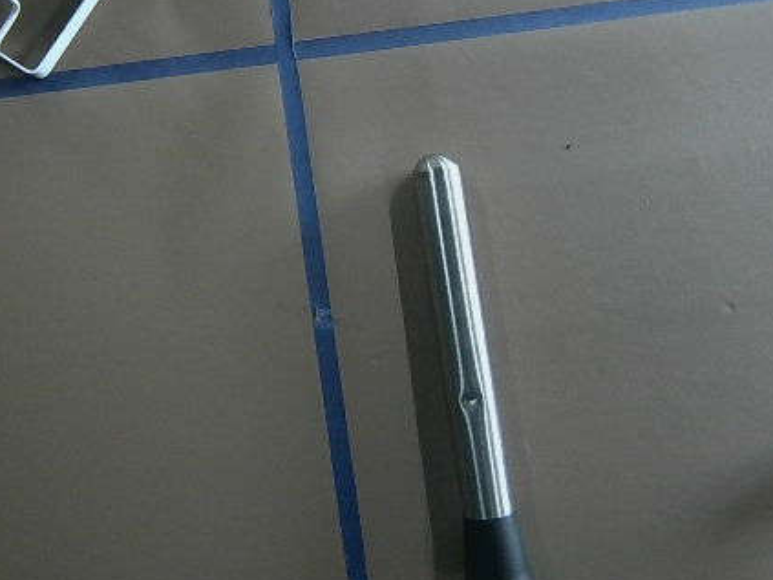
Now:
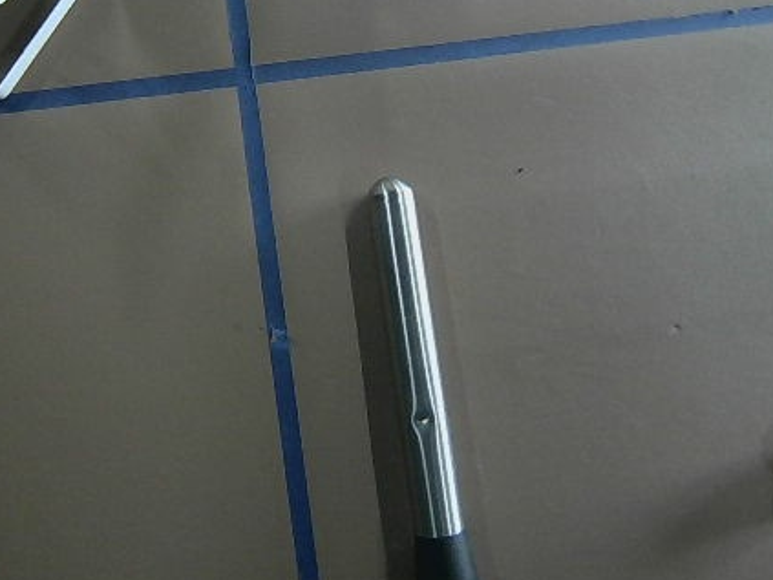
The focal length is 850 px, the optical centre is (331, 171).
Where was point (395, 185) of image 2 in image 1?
[440, 162]
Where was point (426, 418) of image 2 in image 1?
[474, 398]
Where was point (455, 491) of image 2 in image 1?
[504, 472]
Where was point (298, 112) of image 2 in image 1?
[341, 89]
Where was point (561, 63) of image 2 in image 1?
[611, 36]
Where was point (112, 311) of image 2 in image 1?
[155, 291]
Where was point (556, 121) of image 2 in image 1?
[605, 96]
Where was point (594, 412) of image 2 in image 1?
[646, 393]
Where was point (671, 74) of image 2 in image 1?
[724, 46]
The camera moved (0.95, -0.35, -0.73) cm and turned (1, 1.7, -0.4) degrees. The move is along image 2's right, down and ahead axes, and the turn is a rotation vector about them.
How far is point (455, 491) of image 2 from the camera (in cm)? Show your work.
Match in image 1: (504, 472)
Lens distortion: small
With the camera's turn undone = (504, 472) rotated by (-1, -1.7, 0.4) degrees = (477, 488)
Parallax in x = 477 - 455 = 22 px
Pixels from centre = 477 - 331 = 146 px
Depth = (focal length * move right - pixels from centre * move ahead) / parallax = (850 * 0.95 - 146 * (-0.73)) / 22 = (807.5 - (-106.58)) / 22 = 914.08 / 22 = 41.5 cm
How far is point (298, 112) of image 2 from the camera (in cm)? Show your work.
Match in image 1: (341, 89)
Lens distortion: small
With the camera's turn undone = (341, 89) rotated by (-1, -1.7, 0.4) degrees = (316, 104)
Parallax in x = 316 - 298 = 18 px
Pixels from centre = 316 - 331 = -15 px
Depth = (focal length * move right - pixels from centre * move ahead) / parallax = (850 * 0.95 - (-15) * (-0.73)) / 18 = (807.5 - 10.95) / 18 = 796.55 / 18 = 44.3 cm
